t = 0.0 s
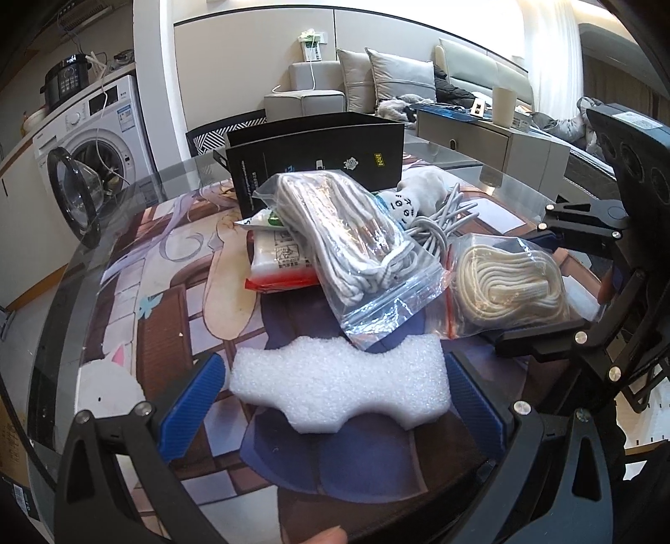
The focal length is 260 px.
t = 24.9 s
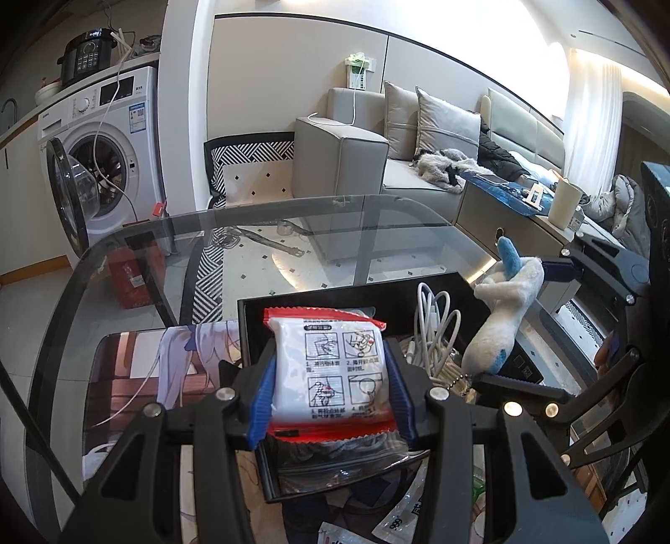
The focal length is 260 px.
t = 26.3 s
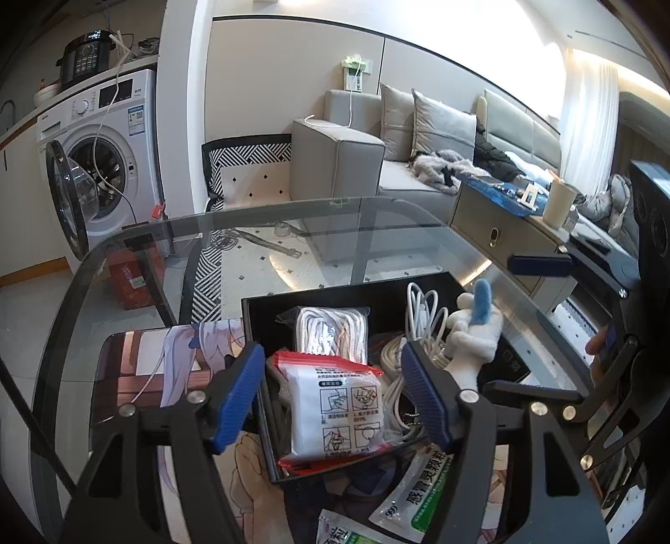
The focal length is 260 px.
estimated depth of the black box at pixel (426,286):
21 cm
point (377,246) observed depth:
43 cm
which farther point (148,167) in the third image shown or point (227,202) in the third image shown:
point (227,202) in the third image shown
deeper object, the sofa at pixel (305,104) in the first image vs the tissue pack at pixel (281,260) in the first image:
the sofa
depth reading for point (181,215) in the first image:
26 cm
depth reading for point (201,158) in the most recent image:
111 cm
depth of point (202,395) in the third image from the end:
8 cm
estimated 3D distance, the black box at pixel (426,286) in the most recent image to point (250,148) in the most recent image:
146 cm
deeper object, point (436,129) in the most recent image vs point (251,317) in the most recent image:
point (436,129) in the most recent image
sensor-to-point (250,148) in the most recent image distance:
131 cm
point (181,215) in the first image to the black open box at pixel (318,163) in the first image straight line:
18 cm
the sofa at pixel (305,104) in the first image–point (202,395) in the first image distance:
102 cm
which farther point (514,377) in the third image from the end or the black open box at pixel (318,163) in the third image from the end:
the black open box at pixel (318,163) in the third image from the end
